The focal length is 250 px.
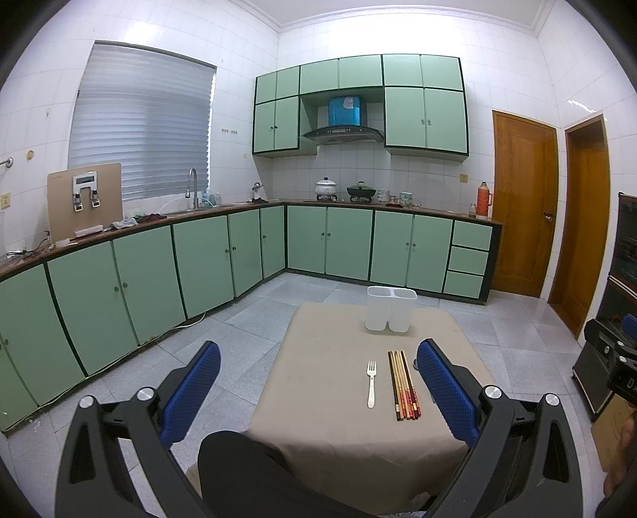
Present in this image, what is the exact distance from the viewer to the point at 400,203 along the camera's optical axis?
6.962 ft

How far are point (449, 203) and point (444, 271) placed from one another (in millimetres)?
802

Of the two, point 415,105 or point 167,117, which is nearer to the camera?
point 167,117

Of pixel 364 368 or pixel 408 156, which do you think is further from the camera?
pixel 408 156

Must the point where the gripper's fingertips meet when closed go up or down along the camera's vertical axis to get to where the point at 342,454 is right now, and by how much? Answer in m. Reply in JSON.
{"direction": "down", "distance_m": 0.298}

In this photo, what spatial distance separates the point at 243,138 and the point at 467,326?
289.6 centimetres

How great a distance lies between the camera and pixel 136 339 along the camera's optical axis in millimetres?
1158

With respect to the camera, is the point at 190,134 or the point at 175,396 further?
the point at 190,134

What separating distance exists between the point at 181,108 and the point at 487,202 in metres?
2.906

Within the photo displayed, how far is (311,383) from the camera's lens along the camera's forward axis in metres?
0.514

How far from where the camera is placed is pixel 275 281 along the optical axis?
244.0cm

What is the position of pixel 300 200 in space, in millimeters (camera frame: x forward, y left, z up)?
(2793, 212, 834)

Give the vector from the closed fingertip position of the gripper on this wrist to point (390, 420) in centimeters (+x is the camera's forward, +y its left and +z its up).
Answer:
(27.6, -14.4, -26.4)

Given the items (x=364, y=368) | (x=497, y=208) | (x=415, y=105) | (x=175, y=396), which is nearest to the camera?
(x=175, y=396)

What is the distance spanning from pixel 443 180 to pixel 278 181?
6.692 feet

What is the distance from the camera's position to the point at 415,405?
43.4 centimetres

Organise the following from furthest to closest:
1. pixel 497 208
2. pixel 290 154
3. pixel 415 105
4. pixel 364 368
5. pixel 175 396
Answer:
pixel 290 154, pixel 497 208, pixel 415 105, pixel 364 368, pixel 175 396

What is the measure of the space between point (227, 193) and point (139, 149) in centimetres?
111.7

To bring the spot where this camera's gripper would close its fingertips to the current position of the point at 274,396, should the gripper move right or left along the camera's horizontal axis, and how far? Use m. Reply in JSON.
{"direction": "left", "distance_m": 0.095}

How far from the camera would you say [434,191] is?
227.4 cm

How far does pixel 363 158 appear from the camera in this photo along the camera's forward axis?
2493mm

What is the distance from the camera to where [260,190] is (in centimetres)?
277.2

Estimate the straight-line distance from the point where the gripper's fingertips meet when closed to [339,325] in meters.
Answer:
0.645

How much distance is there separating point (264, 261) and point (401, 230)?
4.282 feet

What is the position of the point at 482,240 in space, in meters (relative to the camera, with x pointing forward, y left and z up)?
(1.750, -1.419, 0.264)

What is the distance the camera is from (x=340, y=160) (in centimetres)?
260.8

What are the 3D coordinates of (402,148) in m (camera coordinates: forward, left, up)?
(1.939, -0.768, 1.117)
